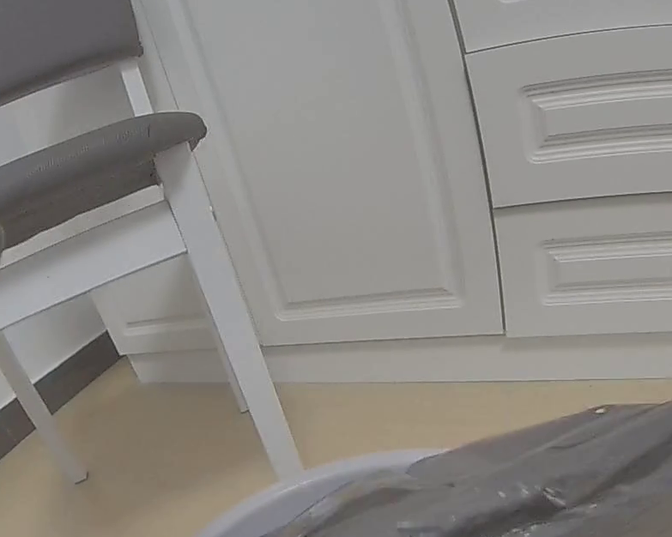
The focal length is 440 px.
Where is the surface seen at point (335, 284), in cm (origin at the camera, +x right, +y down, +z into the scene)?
(-0.1, 2.3, 67.1)

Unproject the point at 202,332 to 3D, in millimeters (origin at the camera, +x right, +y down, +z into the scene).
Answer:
(-250, 114, 804)

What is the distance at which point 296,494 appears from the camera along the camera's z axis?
0.198 m

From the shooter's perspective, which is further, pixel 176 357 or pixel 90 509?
pixel 176 357

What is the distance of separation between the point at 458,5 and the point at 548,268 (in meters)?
0.329

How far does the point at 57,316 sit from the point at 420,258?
0.905m

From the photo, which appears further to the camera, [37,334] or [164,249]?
[37,334]

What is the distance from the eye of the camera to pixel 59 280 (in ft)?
0.884

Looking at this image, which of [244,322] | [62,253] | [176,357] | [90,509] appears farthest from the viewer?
[176,357]

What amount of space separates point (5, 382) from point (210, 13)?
87.5 cm

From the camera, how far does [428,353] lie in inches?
26.14

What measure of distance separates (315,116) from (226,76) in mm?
143

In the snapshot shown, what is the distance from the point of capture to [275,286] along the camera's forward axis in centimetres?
71.0

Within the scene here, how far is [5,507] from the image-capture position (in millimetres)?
593

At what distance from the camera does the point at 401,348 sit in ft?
2.225

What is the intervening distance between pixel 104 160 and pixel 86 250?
65 mm

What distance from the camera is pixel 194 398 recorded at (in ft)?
2.679

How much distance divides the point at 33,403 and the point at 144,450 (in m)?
0.207

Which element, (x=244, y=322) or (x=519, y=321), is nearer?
(x=244, y=322)

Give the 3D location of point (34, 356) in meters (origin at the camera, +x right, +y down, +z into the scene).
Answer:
(-0.721, 0.182, 0.912)

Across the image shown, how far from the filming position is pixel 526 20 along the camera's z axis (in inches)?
18.14

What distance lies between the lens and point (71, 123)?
0.717 meters

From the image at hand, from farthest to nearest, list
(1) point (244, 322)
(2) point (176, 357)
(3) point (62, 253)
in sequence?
(2) point (176, 357)
(1) point (244, 322)
(3) point (62, 253)
